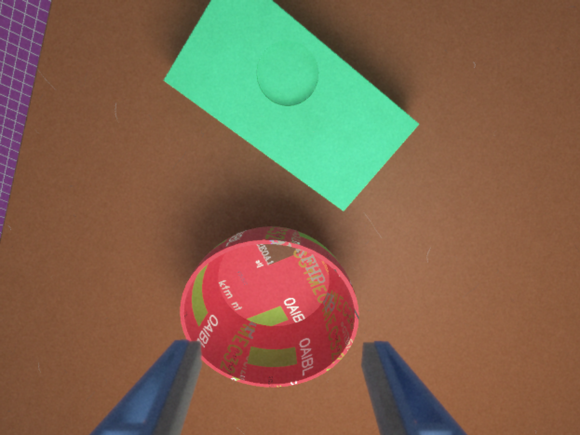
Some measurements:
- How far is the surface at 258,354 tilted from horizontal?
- about 74°
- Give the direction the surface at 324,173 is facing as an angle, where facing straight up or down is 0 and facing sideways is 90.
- about 0°
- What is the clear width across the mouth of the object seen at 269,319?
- about 5.6 in
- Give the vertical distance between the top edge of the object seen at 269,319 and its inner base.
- about 2.4 in
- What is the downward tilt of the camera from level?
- about 67°
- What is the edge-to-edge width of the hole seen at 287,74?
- about 1.7 in
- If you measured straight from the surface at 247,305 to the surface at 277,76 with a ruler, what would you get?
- about 8.8 in
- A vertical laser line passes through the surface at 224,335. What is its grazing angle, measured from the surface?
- about 18°
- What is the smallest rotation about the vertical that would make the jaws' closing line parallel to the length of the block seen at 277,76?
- about 36°
